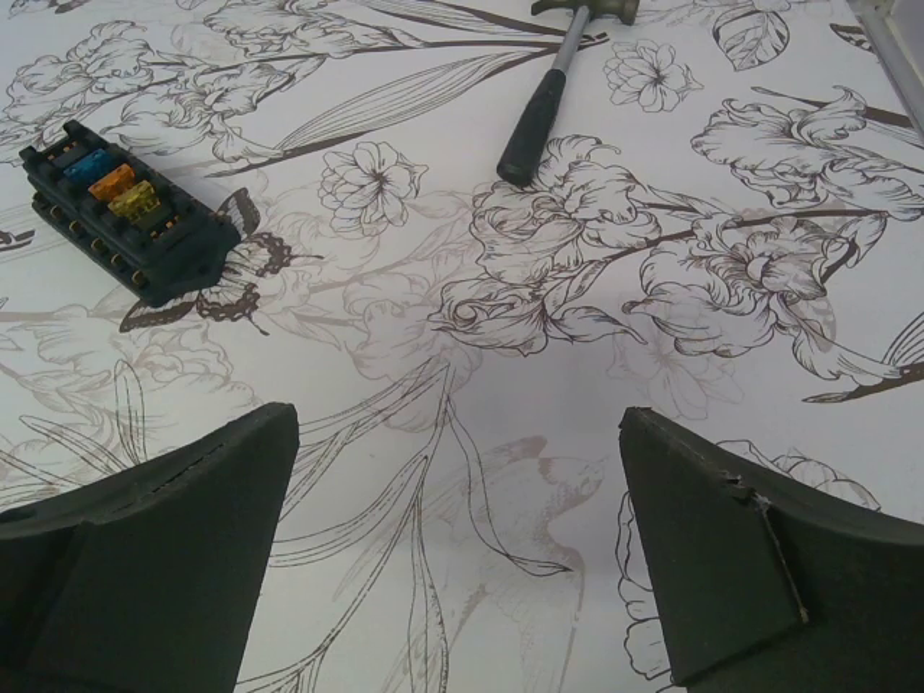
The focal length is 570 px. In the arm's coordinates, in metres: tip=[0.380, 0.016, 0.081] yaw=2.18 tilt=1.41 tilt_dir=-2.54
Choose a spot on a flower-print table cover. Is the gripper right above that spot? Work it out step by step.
Flower-print table cover: at (708, 256)
Going straight down, the gripper lands at: (450, 499)
Gap right in the picture: about 0.120 m
Gap up in the picture: about 0.113 m
Picture right, in the arm's axes = (cos(yaw), sin(yaw)) = (cos(2.18), sin(2.18)) = (-0.572, 0.820)
Picture up, in the arm's axes = (-sin(yaw), cos(yaw)) = (-0.820, -0.572)
Move = gap right * picture right + gap up * picture up = 0.120 * (-0.572, 0.820) + 0.113 * (-0.820, -0.572) = (-0.161, 0.034) m
Goal = tip + move = (0.380, 0.016) + (-0.161, 0.034) = (0.219, 0.050) m
Distance to move = sqrt((-0.161)^2 + 0.034^2) = 0.165 m
Lined up (within 0.02 m)? 0.165 >= 0.02, so no
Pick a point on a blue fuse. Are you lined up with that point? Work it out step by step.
Blue fuse: at (94, 165)
Going straight down, the gripper lands at: (450, 499)
Gap right in the picture: about -0.159 m
Gap up in the picture: about 0.136 m
Picture right, in the arm's axes = (cos(yaw), sin(yaw)) = (cos(2.18), sin(2.18)) = (-0.572, 0.820)
Picture up, in the arm's axes = (-sin(yaw), cos(yaw)) = (-0.820, -0.572)
Move = gap right * picture right + gap up * picture up = -0.159 * (-0.572, 0.820) + 0.136 * (-0.820, -0.572) = (-0.021, -0.208) m
Goal = tip + move = (0.380, 0.016) + (-0.021, -0.208) = (0.359, -0.192) m
Distance to move = sqrt((-0.021)^2 + (-0.208)^2) = 0.209 m
Lined up (within 0.02 m)? 0.209 >= 0.02, so no
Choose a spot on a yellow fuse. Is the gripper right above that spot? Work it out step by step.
Yellow fuse: at (136, 201)
Going straight down, the gripper lands at: (450, 499)
Gap right in the picture: about -0.134 m
Gap up in the picture: about 0.115 m
Picture right, in the arm's axes = (cos(yaw), sin(yaw)) = (cos(2.18), sin(2.18)) = (-0.572, 0.820)
Picture up, in the arm's axes = (-sin(yaw), cos(yaw)) = (-0.820, -0.572)
Move = gap right * picture right + gap up * picture up = -0.134 * (-0.572, 0.820) + 0.115 * (-0.820, -0.572) = (-0.018, -0.176) m
Goal = tip + move = (0.380, 0.016) + (-0.018, -0.176) = (0.362, -0.160) m
Distance to move = sqrt((-0.018)^2 + (-0.176)^2) = 0.177 m
Lined up (within 0.02 m)? 0.177 >= 0.02, so no
